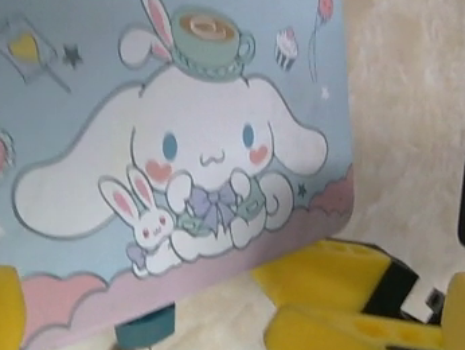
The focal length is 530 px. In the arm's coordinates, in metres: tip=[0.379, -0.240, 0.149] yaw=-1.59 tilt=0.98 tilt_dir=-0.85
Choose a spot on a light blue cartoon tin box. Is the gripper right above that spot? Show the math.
Light blue cartoon tin box: pixel (92, 57)
Where the gripper would land: (65, 259)
Gap right in the image ≈ 0.003 m
Gap up in the image ≈ 0.052 m
Image right, in the arm's axes = (cos(yaw), sin(yaw)) = (cos(-1.59), sin(-1.59)) = (-0.019, -1.000)
Image up, in the arm's axes = (-sin(yaw), cos(yaw)) = (1.000, -0.019)
Move = gap right · image right + gap up · image up = 0.003 · (-0.019, -1.000) + 0.052 · (1.000, -0.019) = (0.052, -0.004) m
New position = tip + move = (0.379, -0.240) + (0.052, -0.004) = (0.431, -0.244) m
Length of the move = √(0.052² + (-0.004)²) = 0.052 m
Lined up (within 0.02 m)? 0.052 ≥ 0.02, so no
